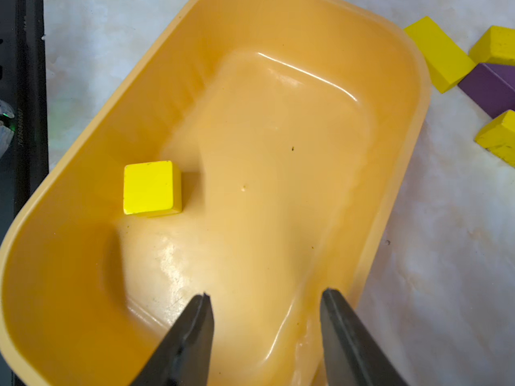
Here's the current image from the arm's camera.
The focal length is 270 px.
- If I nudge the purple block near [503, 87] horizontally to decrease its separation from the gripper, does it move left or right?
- left
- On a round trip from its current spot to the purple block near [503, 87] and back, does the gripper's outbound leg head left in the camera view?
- no
